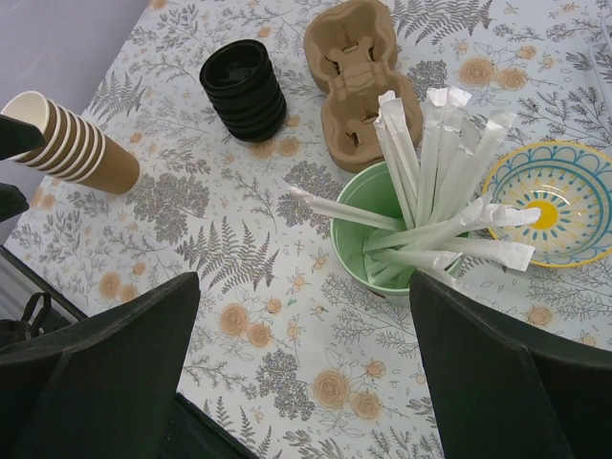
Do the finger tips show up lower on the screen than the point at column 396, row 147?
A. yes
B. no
A. yes
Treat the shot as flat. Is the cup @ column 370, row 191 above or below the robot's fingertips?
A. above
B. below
A. above
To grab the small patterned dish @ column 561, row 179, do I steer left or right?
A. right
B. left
A. right
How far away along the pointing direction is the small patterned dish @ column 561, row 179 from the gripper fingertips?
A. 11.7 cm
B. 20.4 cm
B. 20.4 cm
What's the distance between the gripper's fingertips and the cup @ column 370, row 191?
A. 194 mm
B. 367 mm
A. 194 mm
